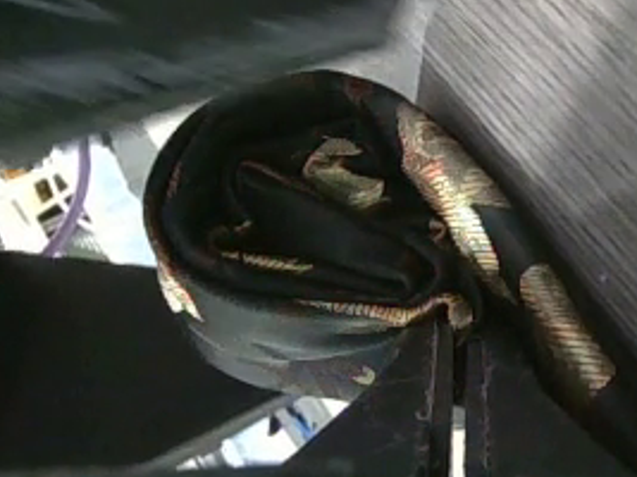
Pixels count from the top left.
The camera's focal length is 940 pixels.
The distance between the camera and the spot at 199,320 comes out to 14.4 cm.
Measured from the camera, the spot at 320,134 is 15.4 cm away.
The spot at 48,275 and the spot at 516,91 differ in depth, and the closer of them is the spot at 516,91.
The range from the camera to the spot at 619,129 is 9.9 cm.
